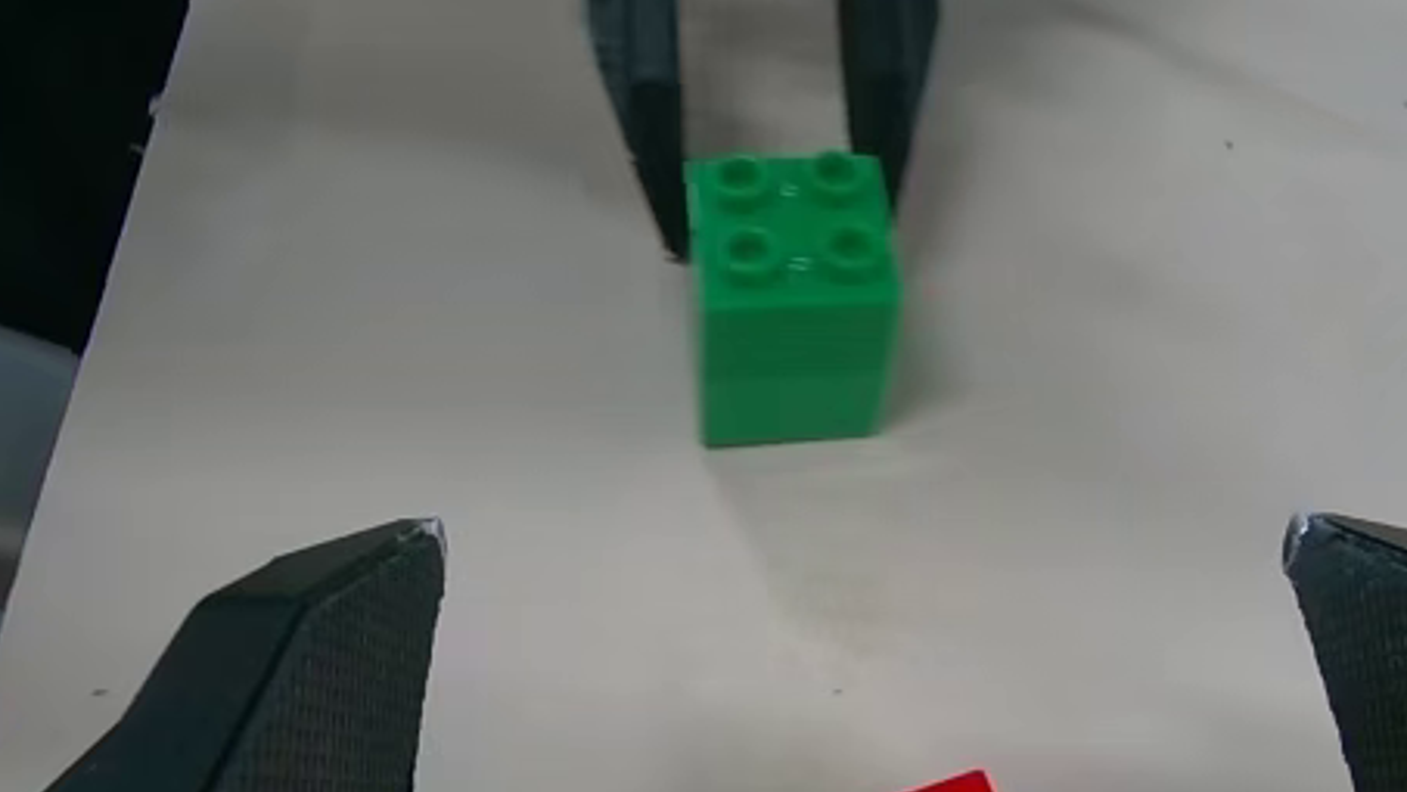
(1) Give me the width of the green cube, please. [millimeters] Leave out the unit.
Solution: 29
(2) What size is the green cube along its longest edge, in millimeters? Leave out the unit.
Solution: 44
